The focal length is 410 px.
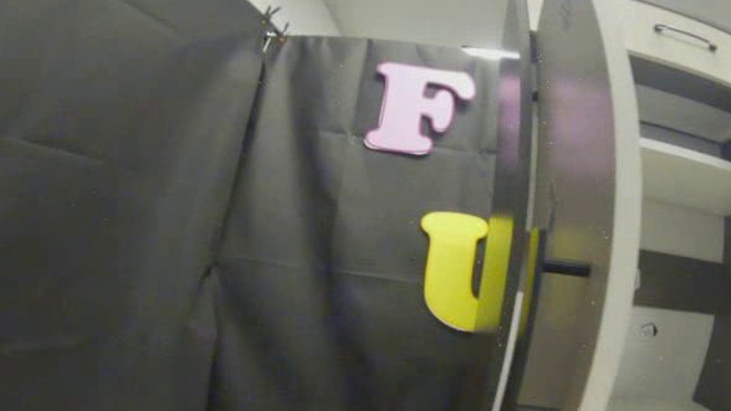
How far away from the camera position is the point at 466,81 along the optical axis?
1185 millimetres

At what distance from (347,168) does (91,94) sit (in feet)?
2.312

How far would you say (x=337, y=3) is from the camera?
8.888 ft

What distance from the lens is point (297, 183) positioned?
110.9 centimetres

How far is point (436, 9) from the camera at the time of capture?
261.9 cm

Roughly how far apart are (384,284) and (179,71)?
2.729 feet

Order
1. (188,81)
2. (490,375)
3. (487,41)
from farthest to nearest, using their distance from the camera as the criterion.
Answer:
(487,41)
(188,81)
(490,375)

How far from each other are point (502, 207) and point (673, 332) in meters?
0.495

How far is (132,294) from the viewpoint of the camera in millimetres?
743

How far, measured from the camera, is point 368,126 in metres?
1.156

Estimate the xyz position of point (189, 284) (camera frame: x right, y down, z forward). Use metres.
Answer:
(-0.450, 0.216, 0.921)

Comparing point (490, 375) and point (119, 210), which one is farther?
point (119, 210)

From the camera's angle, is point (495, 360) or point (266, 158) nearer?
point (495, 360)

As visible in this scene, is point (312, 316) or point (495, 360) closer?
point (495, 360)

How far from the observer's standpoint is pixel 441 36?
292.4 centimetres

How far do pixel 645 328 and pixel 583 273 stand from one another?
2.038 ft

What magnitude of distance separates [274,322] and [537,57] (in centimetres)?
91.8

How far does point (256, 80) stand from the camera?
1224 mm

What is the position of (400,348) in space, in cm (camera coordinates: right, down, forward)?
(9.4, 41.7, 96.1)

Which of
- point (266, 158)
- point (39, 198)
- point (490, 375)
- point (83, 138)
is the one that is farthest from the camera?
point (266, 158)

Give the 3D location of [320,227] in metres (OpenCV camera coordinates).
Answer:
(-0.123, 0.067, 1.067)

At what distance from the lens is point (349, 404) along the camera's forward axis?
0.923m

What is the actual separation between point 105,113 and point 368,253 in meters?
0.754
